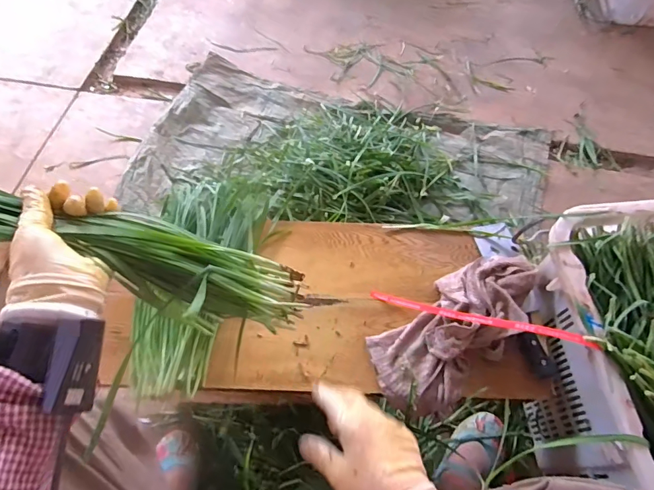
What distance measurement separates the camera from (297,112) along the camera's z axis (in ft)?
3.945

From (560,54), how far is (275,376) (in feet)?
4.774

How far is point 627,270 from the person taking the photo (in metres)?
0.642

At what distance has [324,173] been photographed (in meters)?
1.057

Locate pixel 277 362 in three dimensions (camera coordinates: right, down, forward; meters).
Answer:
(-0.078, 0.186, 0.663)

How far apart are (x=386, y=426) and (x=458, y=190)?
32.67 inches

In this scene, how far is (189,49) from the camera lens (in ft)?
4.519

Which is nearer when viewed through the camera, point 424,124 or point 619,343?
point 619,343

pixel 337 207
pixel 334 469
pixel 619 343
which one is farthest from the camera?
pixel 337 207

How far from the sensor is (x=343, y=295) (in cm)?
71.4

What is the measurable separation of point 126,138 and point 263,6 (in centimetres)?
73.8

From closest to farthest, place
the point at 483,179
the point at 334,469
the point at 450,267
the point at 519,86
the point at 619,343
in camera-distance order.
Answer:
1. the point at 334,469
2. the point at 619,343
3. the point at 450,267
4. the point at 483,179
5. the point at 519,86

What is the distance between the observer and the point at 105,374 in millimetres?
675

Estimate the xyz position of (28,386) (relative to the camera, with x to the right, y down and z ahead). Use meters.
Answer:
(-0.220, 0.104, 0.309)

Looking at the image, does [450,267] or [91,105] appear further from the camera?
[91,105]

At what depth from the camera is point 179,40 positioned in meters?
1.393

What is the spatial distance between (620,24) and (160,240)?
1.873 metres

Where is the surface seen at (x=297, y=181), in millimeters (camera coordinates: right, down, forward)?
(-75, -160, 1068)

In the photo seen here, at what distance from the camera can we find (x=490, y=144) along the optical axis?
1.212 meters

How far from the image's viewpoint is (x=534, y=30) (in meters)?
1.496

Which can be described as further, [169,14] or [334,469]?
[169,14]

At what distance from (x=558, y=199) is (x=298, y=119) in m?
0.729

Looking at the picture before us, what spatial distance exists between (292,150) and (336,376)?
642mm
